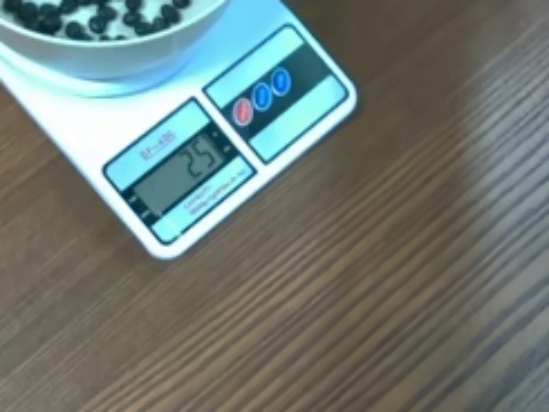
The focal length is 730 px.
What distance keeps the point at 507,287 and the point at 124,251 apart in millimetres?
217

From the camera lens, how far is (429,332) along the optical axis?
1.362ft

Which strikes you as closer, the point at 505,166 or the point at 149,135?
the point at 149,135

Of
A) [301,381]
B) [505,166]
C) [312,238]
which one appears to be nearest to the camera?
[301,381]

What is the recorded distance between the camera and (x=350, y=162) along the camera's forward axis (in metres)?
0.44

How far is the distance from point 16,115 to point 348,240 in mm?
202

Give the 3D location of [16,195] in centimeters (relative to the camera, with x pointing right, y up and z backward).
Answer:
(-14.4, 0.6, -39.2)

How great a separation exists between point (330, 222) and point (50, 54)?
180mm

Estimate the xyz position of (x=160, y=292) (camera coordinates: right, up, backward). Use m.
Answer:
(-0.063, -0.047, -0.392)

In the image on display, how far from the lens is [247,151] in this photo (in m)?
0.41

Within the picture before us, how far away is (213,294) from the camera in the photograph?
39.7 cm

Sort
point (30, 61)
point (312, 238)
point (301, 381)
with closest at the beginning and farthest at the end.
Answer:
point (30, 61) < point (301, 381) < point (312, 238)

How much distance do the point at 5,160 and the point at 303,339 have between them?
0.636 ft

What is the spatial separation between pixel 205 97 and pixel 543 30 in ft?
0.73

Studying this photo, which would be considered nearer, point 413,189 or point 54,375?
point 54,375

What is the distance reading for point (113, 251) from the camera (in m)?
0.39

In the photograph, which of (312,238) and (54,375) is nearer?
(54,375)

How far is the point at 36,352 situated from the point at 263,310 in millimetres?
125

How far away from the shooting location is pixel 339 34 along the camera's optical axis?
46.2cm

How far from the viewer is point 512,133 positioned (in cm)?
46.3

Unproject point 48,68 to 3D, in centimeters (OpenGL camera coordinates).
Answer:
(-11.4, 6.9, -36.2)

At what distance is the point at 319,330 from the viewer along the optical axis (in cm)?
40.3

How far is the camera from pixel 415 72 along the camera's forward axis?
464 millimetres
